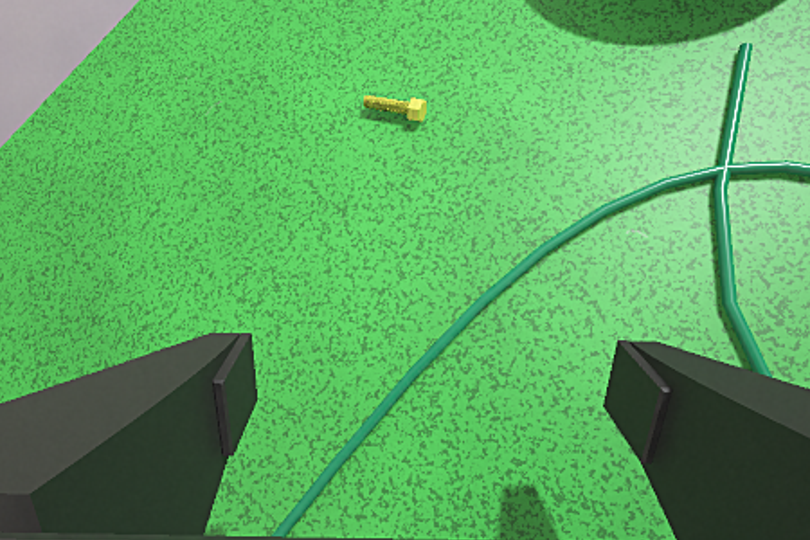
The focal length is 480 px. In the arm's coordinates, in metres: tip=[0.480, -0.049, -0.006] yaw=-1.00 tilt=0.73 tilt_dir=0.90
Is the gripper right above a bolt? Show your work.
Bolt: at (398, 107)
Going straight down, the gripper lands at: (465, 391)
Gap right in the image: about -0.022 m
Gap up in the image: about 0.107 m
Image right, in the arm's axes = (cos(yaw), sin(yaw)) = (cos(-1.00), sin(-1.00)) = (0.540, -0.841)
Image up, in the arm's axes = (-sin(yaw), cos(yaw)) = (0.841, 0.540)
Move = gap right * image right + gap up * image up = -0.022 * (0.540, -0.841) + 0.107 * (0.841, 0.540) = (0.078, 0.076) m
Target = tip + move = (0.480, -0.049) + (0.078, 0.076) = (0.558, 0.027) m
Distance to move = sqrt(0.078^2 + 0.076^2) = 0.109 m
Lined up (within 0.02 m)? 0.109 >= 0.02, so no
